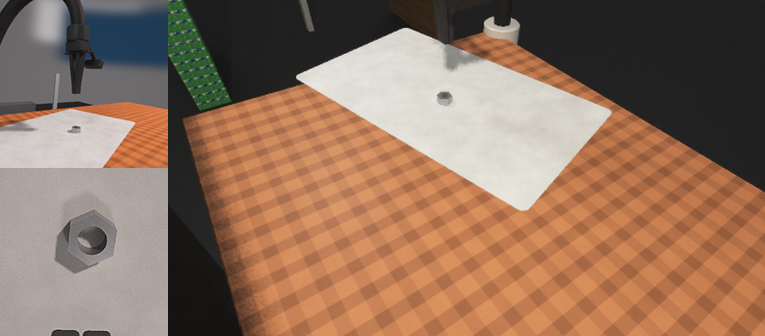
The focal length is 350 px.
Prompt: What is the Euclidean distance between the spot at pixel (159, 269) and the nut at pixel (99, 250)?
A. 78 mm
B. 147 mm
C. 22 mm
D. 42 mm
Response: D

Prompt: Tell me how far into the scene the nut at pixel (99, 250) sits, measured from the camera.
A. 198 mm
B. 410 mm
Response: A

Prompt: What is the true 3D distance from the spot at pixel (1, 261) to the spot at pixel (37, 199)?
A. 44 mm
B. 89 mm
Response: A

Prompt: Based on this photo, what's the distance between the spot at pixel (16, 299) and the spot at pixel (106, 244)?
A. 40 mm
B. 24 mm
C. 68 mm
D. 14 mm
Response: C

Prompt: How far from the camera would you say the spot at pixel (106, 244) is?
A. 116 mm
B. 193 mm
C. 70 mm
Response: B

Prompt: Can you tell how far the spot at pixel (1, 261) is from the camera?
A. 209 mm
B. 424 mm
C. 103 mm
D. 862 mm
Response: A

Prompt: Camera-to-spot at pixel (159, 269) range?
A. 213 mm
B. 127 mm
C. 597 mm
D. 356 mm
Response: A

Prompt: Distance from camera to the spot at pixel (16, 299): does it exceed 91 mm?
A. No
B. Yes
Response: B

